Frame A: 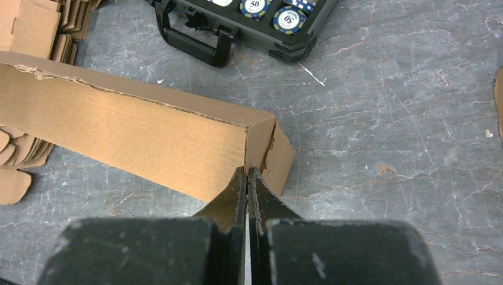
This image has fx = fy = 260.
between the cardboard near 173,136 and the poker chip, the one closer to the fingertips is the cardboard.
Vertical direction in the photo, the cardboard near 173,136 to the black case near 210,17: up.
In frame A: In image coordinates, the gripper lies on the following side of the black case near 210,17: right.
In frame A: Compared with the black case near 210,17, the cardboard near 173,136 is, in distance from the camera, closer.
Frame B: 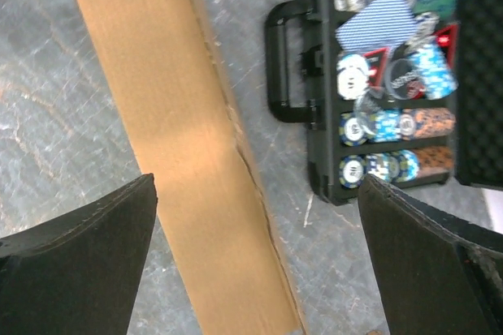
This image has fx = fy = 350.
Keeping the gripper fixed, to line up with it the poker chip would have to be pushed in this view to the left.
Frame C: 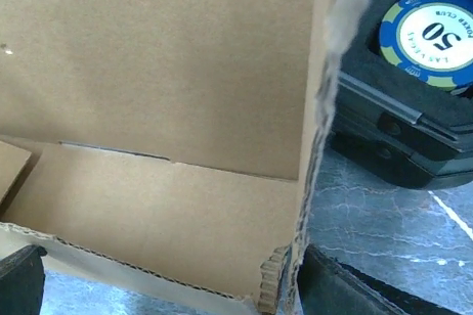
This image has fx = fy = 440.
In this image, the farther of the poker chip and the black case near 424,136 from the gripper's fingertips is the poker chip.
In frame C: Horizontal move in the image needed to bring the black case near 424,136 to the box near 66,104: left.
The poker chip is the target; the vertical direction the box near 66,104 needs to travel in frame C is up.
